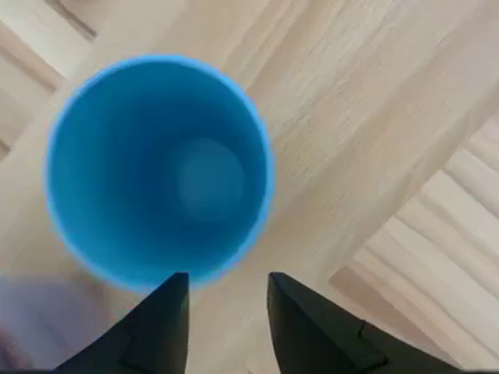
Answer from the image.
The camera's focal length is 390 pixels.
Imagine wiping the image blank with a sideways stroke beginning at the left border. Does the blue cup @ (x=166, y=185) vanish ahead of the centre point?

yes

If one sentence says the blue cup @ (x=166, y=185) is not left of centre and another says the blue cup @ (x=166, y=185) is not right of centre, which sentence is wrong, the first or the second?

the first

